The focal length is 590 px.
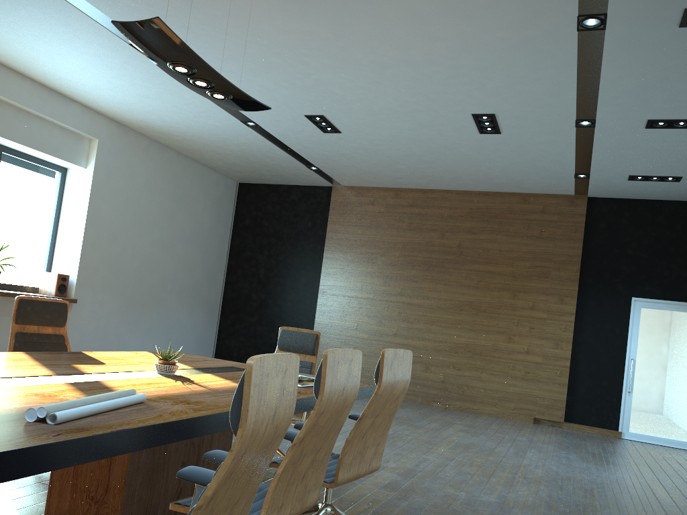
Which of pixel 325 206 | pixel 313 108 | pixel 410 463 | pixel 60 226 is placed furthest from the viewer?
pixel 325 206

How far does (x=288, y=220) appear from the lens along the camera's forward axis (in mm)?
11462

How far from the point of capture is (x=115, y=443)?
1.88 m

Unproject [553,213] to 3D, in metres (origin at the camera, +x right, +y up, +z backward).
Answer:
(3.41, 1.16, -9.63)

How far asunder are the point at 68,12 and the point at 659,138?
625 cm

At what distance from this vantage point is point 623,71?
5209mm

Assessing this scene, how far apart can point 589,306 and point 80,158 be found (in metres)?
7.96

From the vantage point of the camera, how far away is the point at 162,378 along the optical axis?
128 inches

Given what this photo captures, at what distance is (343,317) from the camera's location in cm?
1075

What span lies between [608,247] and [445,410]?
3652 millimetres

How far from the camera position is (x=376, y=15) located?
4798 mm

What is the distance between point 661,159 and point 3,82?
26.4 feet

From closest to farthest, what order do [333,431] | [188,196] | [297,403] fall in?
[333,431] → [297,403] → [188,196]

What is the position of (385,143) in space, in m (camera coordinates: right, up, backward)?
(0.58, 1.94, -8.16)

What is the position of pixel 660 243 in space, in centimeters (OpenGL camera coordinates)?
(487, 63, -912)

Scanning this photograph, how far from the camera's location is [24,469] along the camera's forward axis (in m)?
1.57

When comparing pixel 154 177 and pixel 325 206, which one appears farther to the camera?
pixel 325 206

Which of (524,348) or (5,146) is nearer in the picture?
(5,146)

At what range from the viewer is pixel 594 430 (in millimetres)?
9165

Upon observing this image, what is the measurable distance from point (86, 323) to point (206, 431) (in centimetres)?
703

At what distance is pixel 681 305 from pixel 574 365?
179cm

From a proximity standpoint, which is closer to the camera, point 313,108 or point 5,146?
point 313,108

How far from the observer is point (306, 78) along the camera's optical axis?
6273 mm
